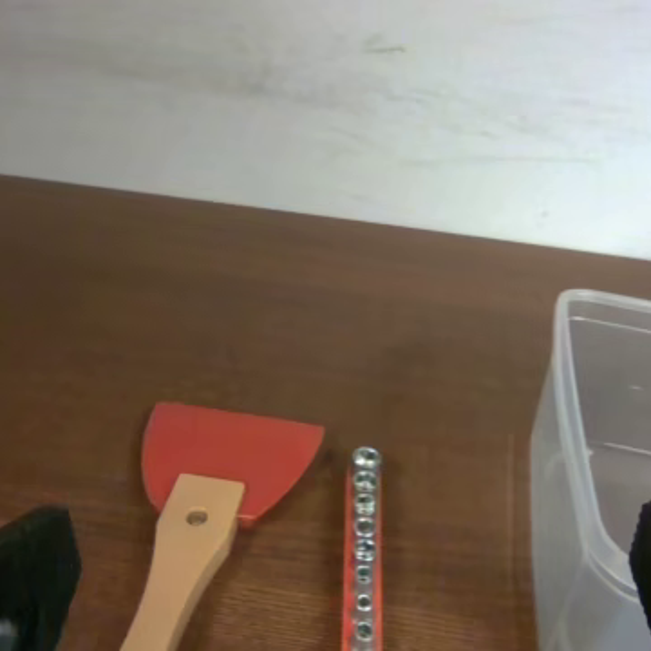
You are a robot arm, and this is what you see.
The wooden handle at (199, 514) is located 20.4 cm from the end effector's fingertips.
